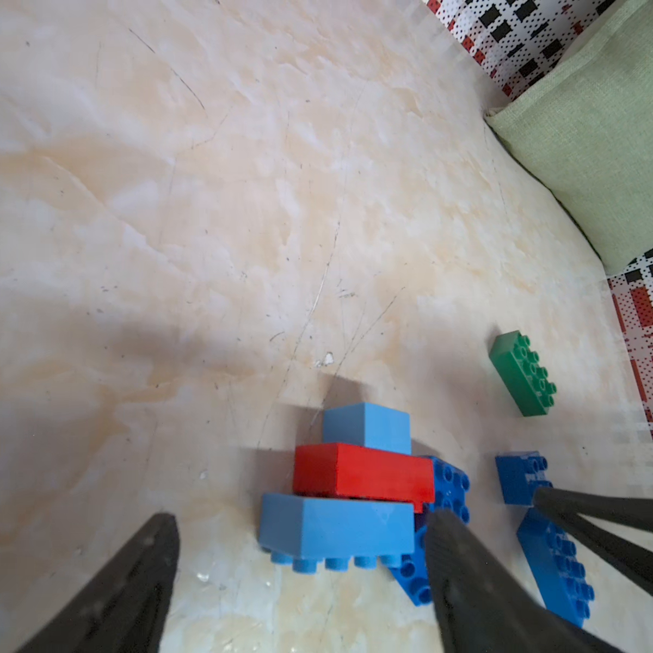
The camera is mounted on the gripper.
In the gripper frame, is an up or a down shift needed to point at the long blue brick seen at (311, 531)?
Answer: Down
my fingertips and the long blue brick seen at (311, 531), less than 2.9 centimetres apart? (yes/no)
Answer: No
